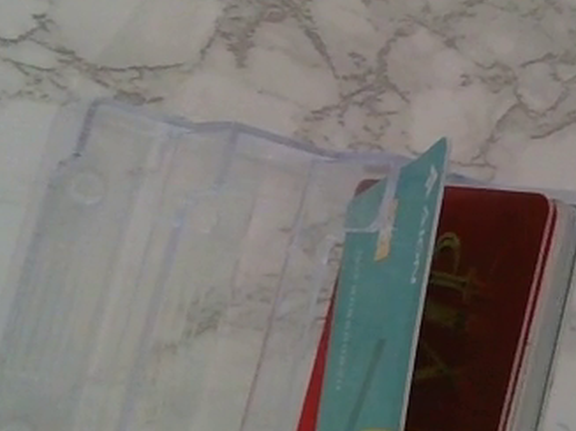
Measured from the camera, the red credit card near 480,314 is 0.116 m away.
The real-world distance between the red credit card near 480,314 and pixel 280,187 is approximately 0.089 m.
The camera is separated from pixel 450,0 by 0.209 m.
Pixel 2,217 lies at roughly 0.173 m from the camera.
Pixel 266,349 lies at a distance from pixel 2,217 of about 0.074 m.
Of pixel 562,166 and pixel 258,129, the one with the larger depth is pixel 562,166.
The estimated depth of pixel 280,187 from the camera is 0.194 m.
